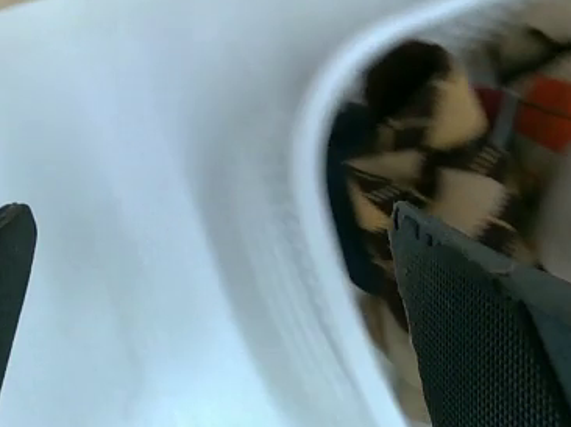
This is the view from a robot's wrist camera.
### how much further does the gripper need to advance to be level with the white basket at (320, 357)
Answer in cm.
4.0

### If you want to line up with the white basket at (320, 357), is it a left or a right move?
right

